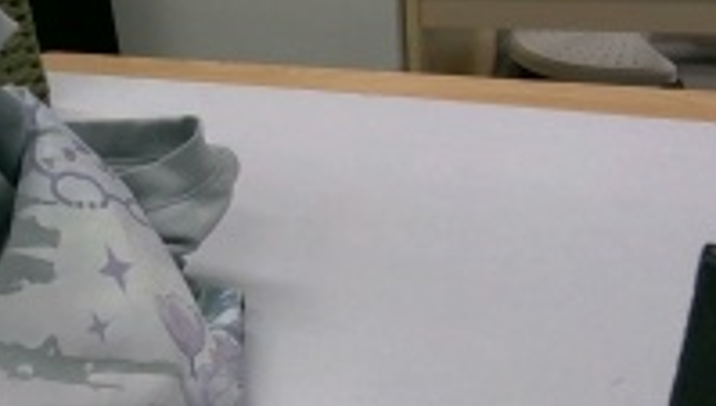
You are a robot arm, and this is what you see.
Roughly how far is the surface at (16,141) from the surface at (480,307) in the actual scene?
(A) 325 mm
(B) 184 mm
B
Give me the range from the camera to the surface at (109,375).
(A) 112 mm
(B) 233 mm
B
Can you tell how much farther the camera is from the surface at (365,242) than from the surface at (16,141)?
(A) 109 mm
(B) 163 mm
A
